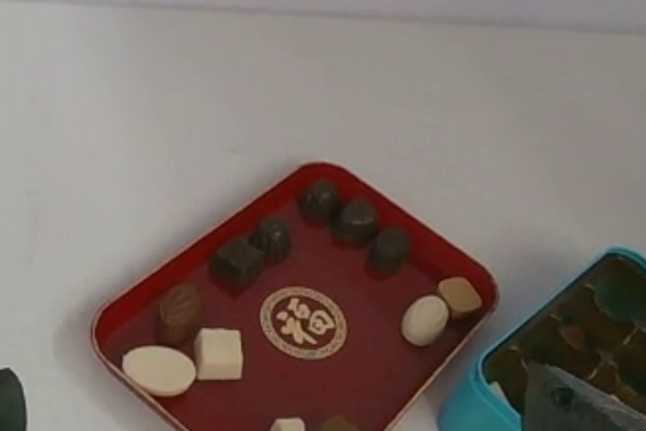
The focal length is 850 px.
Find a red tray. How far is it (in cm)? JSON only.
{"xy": [358, 380], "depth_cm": 51.6}
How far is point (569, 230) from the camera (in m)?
0.651
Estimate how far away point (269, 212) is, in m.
0.588
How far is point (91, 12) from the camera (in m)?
0.686
